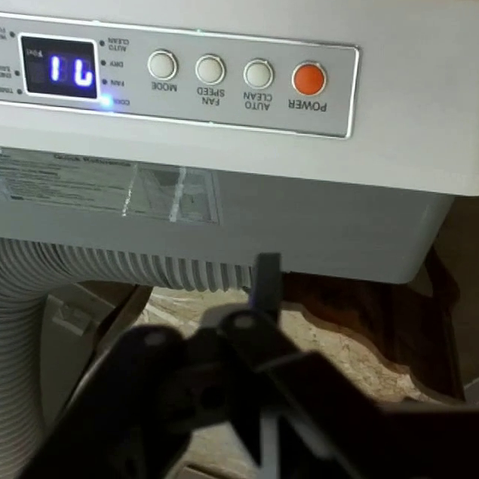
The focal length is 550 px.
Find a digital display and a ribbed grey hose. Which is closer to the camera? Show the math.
Digital display: at (58, 57), depth: about 29.4 cm
Ribbed grey hose: at (7, 270), depth: about 69.1 cm
Comparison: 29.4 < 69.1
Closer: digital display
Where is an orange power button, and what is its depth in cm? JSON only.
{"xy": [309, 76], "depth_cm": 28.7}
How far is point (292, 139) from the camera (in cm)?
30.2
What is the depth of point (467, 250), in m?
1.32
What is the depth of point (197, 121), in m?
0.30
